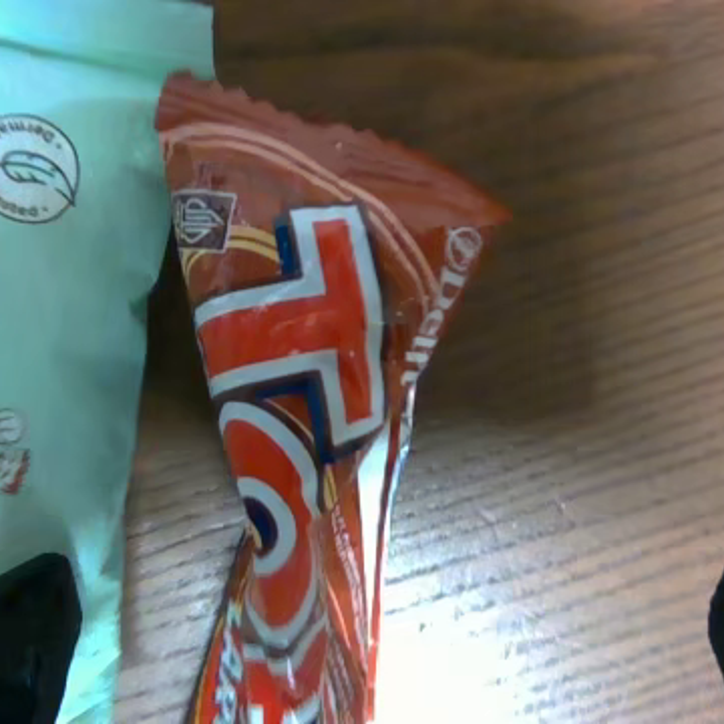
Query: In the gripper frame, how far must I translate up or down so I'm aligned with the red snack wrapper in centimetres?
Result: 5.0 centimetres up
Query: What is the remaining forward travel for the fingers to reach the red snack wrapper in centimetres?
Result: 1.8 centimetres
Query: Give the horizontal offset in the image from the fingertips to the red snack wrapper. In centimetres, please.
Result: 0.7 centimetres to the left
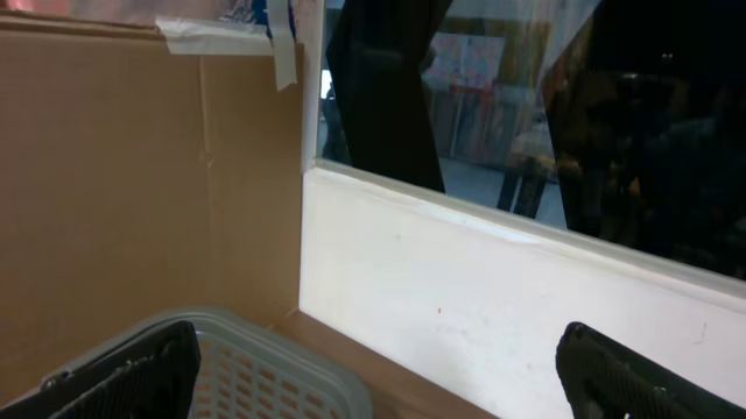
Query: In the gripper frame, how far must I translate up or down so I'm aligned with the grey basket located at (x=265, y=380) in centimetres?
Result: 30.9 centimetres down
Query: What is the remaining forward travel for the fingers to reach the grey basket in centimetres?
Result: 24.4 centimetres
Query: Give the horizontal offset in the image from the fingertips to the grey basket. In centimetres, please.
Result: 13.2 centimetres to the left
